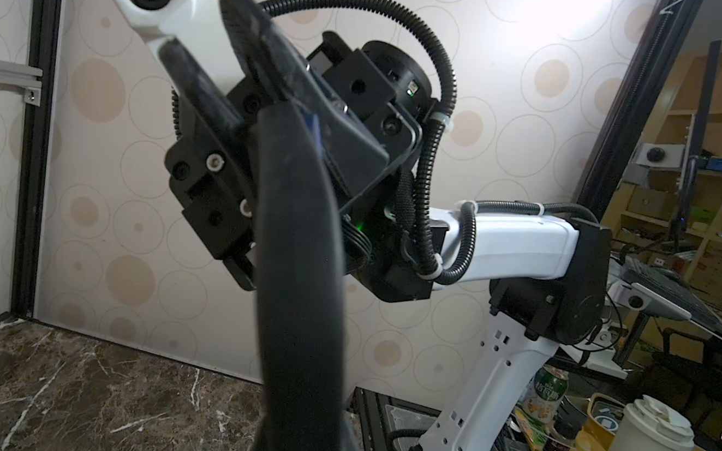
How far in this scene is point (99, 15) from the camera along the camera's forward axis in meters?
0.58

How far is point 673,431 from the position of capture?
2.284 ft

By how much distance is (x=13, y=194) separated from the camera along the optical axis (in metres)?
0.59

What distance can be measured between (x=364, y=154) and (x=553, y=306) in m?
0.35

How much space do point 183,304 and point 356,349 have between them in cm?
37.5

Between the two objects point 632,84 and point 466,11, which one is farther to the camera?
point 632,84

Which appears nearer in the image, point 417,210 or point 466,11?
point 417,210

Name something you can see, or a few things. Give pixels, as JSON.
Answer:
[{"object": "phone case", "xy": [295, 266]}]

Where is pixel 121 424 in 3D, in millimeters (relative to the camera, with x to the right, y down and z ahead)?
(-362, 283, 504)

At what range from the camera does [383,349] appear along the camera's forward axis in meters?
0.80

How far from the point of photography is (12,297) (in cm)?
63.9

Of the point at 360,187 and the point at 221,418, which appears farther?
the point at 221,418

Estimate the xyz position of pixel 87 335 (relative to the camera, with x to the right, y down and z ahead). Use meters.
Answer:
(-0.542, 0.204, 0.648)

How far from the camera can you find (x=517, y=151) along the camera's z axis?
28.61 inches

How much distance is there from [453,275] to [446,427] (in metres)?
0.27

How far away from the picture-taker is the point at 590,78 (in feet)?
2.34

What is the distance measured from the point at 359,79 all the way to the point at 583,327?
0.36m

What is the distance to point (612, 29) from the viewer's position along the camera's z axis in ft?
2.29
